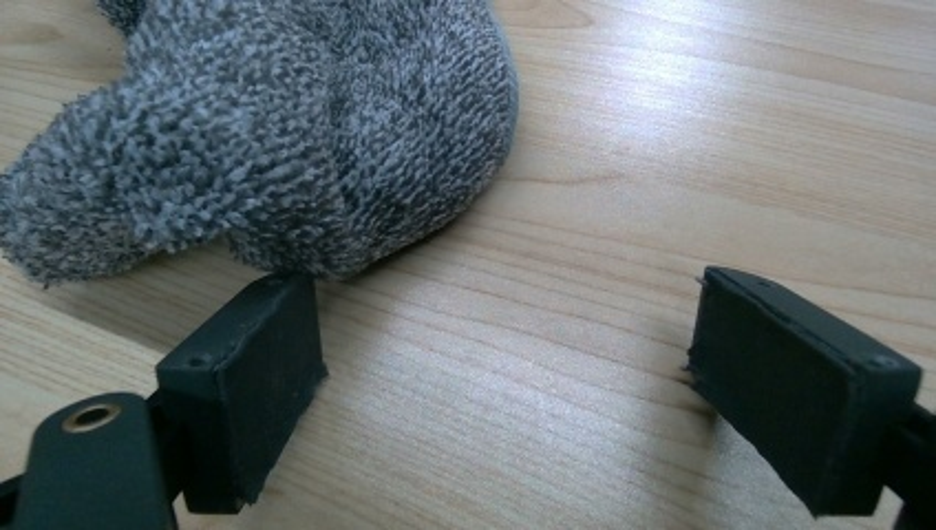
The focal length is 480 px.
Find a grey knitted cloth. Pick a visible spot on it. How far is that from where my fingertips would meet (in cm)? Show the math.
Where the fingertips would meet: at (504, 292), depth ≈ 11.2 cm
Grey knitted cloth: at (296, 131), depth ≈ 8.4 cm
Ahead = object depth − fingertip depth = 8.4 − 11.2 = -2.8 cm
Right of the fingertips ≈ -3.9 cm
Down from the fingertips ≈ -3.0 cm
Distance = √(ahead² + right² + down²) = √((-2.8)² + (-3.9)² + (-3.0)²) = 5.7 cm
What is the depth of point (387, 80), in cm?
11.6
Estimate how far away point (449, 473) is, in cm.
9.4
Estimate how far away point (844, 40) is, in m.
0.15
